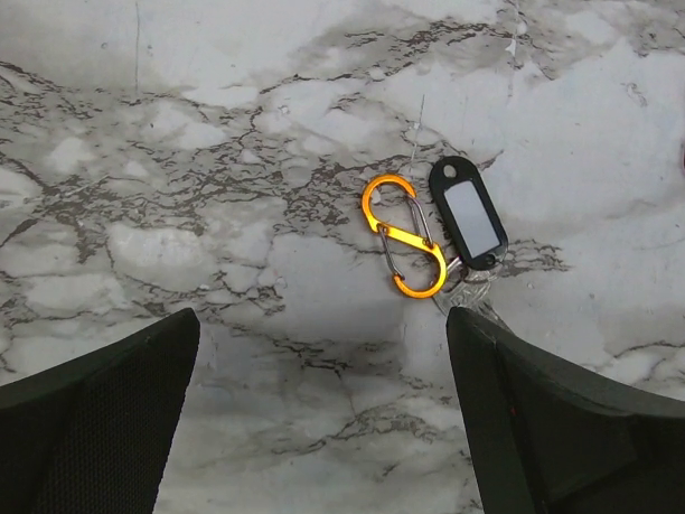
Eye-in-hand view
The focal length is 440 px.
(1) Estimate the camera's range to point 37,66.
Solution: 6.1 inches
(2) Depth to point 560,211, please.
Solution: 7.4 inches
(3) Let me check the distance from point 37,66 to the black key tag at 469,214.
Solution: 6.7 inches
(4) Is the separation between the black key tag at 469,214 and the camera under 10 inches?
Solution: yes
(5) Does the gap between the lens and point 250,345 exceed 10 inches?
Solution: no
(6) Less than 8 inches between the lens and point 24,306?
Solution: yes
(7) Find the depth of point 293,427.
Solution: 6.7 inches
